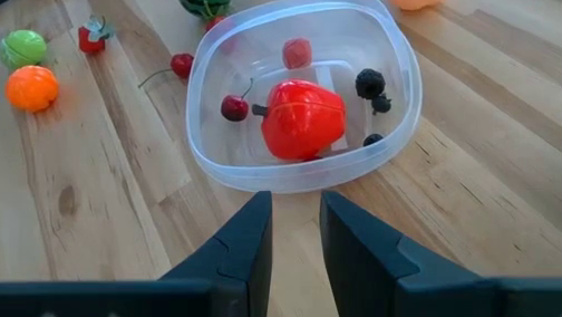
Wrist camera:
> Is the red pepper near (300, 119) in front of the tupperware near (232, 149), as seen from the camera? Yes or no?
yes
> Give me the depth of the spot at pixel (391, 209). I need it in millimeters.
It's about 258 mm away.
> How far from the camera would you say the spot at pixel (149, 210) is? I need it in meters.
The camera is 0.301 m from the spot at pixel (149, 210).
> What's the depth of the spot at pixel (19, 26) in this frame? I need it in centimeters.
49.9 cm.
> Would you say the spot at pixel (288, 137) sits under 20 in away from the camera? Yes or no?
yes
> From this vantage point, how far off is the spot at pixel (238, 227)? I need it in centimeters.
It's 8.0 cm away.
